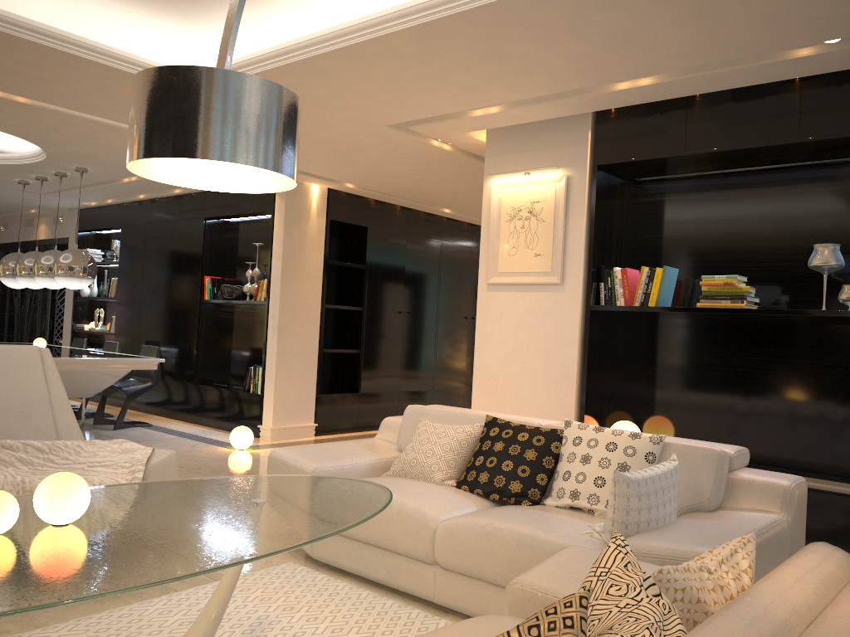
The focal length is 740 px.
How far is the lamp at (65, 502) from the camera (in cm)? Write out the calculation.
Endpoints: (32, 498), (90, 498)
Real size ≈ 16.1 cm
Size in the image = 90 - 32 = 58 px
Depth = focal length · real size / size in the image = 740 · 16.1 / 58 = 205.4 cm
